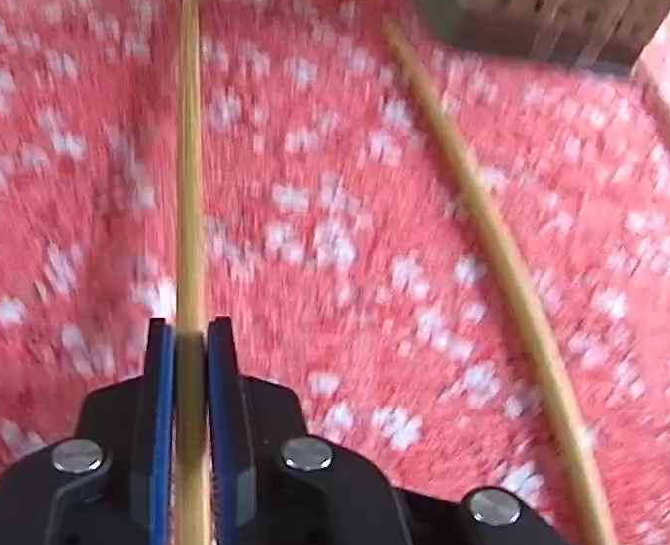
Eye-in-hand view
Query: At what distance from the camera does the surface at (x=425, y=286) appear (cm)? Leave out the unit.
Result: 18.0
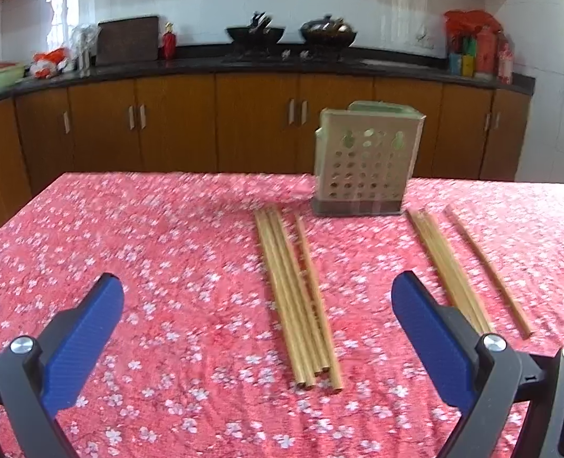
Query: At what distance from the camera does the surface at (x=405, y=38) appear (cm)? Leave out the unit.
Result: 180.5
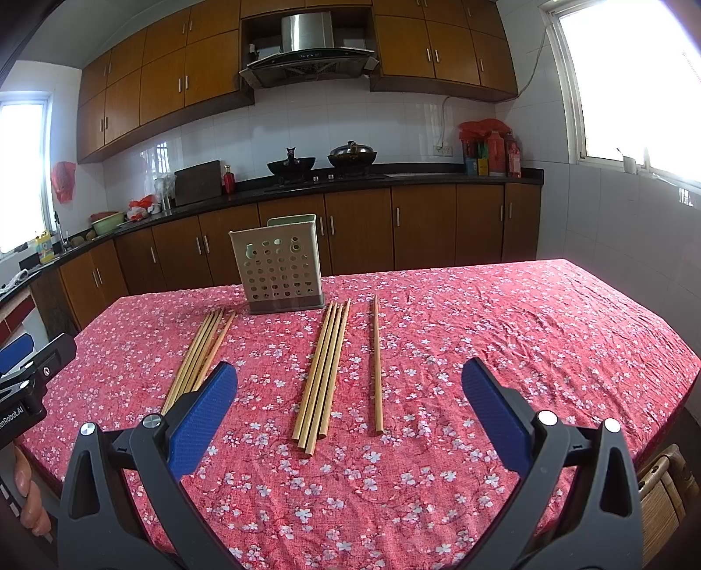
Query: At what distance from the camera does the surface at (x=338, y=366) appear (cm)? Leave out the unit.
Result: 30.8
